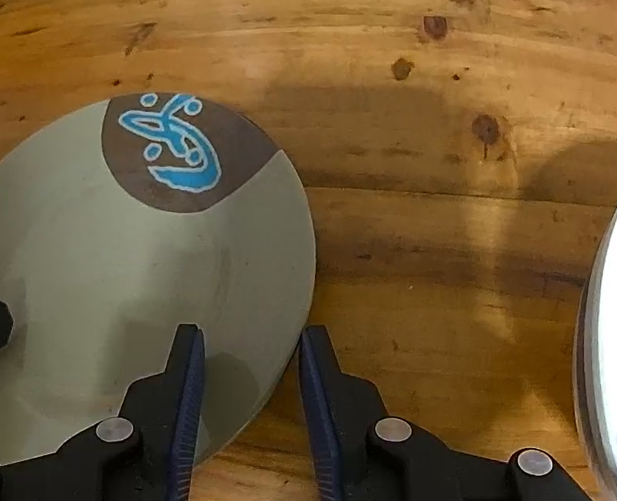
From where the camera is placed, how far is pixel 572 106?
0.179 meters

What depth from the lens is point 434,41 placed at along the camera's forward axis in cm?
20.3

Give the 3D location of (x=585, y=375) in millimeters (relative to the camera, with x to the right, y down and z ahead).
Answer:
(62, 28, 89)

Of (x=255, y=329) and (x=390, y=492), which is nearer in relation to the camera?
(x=390, y=492)

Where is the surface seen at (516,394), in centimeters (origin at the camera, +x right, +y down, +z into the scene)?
(6.9, 4.7, 13.9)

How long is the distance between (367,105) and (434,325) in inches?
3.77

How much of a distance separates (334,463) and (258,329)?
57 mm

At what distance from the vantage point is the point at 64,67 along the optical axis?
0.233 m

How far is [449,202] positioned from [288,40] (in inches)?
4.46

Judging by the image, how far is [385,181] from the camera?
176 millimetres

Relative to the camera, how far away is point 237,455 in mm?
143

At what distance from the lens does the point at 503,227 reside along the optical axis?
0.533ft

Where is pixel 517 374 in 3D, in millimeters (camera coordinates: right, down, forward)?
(70, 41, 142)

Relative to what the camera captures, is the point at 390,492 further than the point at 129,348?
No

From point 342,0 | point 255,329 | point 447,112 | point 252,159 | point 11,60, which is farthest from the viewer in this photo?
point 11,60

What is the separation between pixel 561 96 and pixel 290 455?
182 millimetres

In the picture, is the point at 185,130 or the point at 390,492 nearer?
the point at 390,492

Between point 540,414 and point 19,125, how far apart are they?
27.9 cm

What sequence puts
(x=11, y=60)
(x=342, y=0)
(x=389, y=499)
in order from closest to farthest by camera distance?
(x=389, y=499) < (x=342, y=0) < (x=11, y=60)

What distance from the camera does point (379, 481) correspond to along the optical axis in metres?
0.073

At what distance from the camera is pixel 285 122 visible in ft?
0.634

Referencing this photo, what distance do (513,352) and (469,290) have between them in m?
0.026

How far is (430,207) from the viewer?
0.555ft
